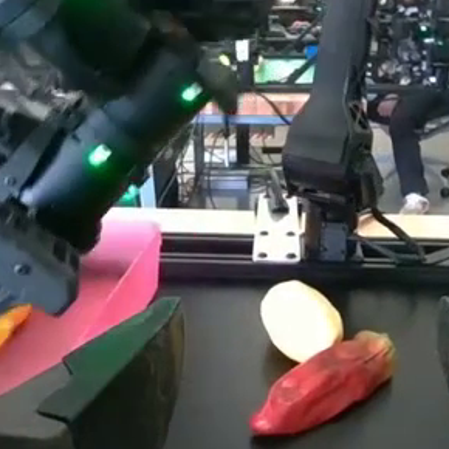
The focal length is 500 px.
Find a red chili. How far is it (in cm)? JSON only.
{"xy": [329, 383], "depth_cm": 34.2}
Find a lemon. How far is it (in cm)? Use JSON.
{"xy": [302, 321], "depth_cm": 39.2}
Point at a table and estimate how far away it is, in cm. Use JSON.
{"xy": [253, 387], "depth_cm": 37.7}
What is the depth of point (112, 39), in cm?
23.1
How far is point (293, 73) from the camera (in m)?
1.64
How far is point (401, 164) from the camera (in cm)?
278.0
